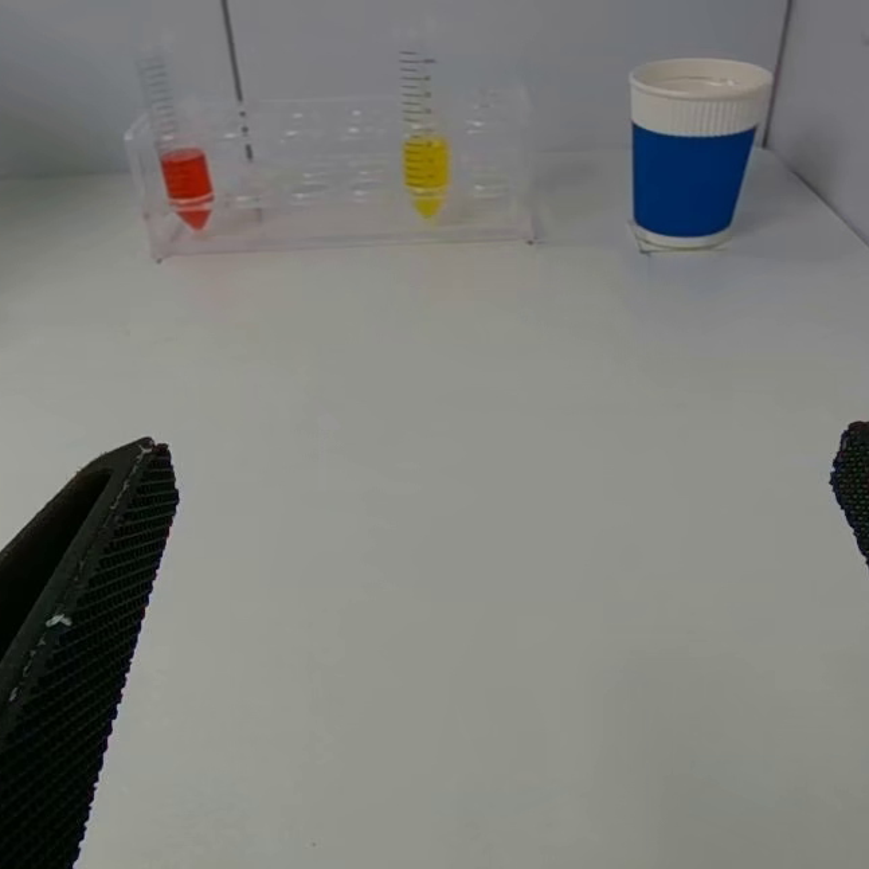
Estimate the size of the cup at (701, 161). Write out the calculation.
Physical size ≈ 10.9 cm
Endpoints: (701, 58), (701, 247)
Apparent size = 247 - 58 = 189 px
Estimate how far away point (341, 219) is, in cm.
54.5
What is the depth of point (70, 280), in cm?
52.3
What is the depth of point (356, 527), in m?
0.331
